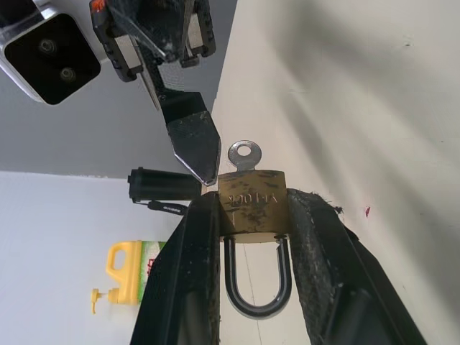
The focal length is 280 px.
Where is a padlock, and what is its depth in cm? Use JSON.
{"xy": [253, 195], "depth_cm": 9.3}
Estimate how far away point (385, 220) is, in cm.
14.4
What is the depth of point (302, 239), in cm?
7.8
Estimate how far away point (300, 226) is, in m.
0.082
